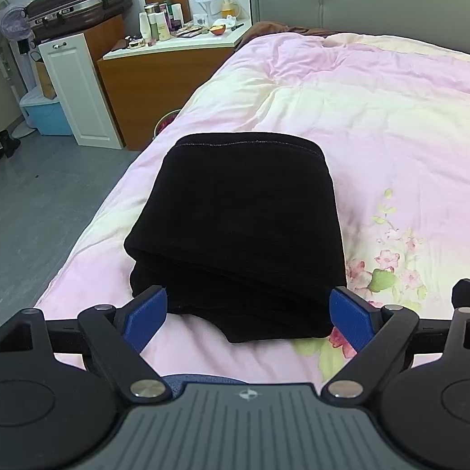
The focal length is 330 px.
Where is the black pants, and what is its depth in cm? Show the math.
Pixel: (241, 225)
Opposite edges: (123, 244), (340, 231)
Span in pixels = √((340 - 123)² + (244 - 231)²) = 217 px
Actual span ≈ 23.4 cm
Distance = focal length × actual span / span in pixels = 330 × 23.4 / 217 = 35.6 cm
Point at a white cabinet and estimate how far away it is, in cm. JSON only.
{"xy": [79, 90], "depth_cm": 168.0}
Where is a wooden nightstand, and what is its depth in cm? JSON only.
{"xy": [156, 85], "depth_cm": 149.1}
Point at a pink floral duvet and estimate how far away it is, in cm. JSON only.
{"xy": [449, 162], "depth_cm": 49.2}
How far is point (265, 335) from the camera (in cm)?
31.6
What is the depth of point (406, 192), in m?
0.449
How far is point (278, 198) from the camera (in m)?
0.371
